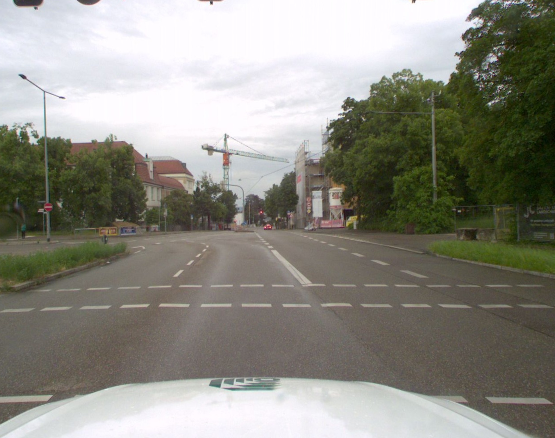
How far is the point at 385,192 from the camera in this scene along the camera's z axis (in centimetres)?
4066

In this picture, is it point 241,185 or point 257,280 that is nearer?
point 257,280

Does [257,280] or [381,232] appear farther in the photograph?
[381,232]

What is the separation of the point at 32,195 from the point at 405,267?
5050 centimetres

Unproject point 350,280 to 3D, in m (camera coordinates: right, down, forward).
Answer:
(1.70, 1.47, 10.65)

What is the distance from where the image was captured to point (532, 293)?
29.9 feet

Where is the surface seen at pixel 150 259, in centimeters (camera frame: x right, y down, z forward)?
(-500, 156, 1641)

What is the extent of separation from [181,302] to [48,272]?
241 inches

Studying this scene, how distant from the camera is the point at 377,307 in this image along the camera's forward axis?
7.51 meters

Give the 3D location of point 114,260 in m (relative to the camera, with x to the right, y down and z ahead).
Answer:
(-6.46, 1.62, 16.46)

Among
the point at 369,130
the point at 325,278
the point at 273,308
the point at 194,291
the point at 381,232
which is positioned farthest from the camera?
the point at 369,130

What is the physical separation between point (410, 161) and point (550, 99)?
18.7 metres

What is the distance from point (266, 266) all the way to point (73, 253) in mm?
6535

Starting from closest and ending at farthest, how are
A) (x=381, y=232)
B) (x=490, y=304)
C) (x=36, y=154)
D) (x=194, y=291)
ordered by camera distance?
(x=490, y=304) → (x=194, y=291) → (x=381, y=232) → (x=36, y=154)

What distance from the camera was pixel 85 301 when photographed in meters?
7.94

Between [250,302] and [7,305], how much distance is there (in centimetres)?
454

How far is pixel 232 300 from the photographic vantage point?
310 inches

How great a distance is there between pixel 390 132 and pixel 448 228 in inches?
407

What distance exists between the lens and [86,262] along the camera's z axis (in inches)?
562

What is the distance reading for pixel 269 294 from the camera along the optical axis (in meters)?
8.64

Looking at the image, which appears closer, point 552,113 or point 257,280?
point 257,280

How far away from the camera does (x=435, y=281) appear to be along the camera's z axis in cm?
1077

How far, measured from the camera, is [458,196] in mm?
41863
